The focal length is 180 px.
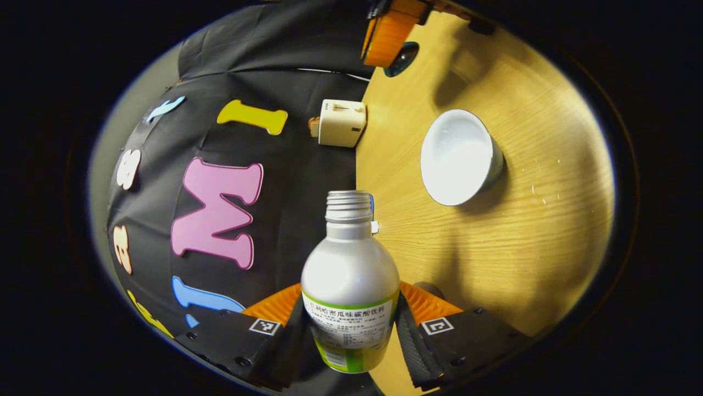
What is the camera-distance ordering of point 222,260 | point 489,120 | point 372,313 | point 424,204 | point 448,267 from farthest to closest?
point 222,260 > point 424,204 > point 448,267 > point 489,120 > point 372,313

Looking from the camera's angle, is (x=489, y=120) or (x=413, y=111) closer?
(x=489, y=120)

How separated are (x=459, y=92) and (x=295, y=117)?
0.53 meters

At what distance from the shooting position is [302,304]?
9.5 centimetres

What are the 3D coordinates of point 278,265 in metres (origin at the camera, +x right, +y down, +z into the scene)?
(-0.189, 0.190, 0.401)

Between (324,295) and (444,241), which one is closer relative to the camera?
(324,295)

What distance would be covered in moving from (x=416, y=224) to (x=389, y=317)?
0.615ft

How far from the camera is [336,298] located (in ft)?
0.26

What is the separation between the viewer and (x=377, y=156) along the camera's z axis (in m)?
0.43

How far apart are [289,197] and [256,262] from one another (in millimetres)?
229

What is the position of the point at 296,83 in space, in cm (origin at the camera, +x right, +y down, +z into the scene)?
(-21.0, -51.6, 51.3)

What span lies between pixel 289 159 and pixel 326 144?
0.15 meters

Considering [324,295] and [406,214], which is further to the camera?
[406,214]

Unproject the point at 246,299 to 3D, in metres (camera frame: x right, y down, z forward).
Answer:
(-0.274, 0.293, 0.331)

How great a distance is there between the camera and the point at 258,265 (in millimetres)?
380

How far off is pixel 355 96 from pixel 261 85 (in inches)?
14.90

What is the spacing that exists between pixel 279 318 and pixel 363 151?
1.808 feet

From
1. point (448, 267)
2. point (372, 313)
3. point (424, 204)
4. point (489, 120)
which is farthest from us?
point (424, 204)

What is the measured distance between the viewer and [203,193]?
1.247 feet

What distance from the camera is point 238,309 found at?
0.998 feet

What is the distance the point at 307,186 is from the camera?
52.0 cm

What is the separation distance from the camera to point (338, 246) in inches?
3.62

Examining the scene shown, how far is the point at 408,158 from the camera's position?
0.28 m
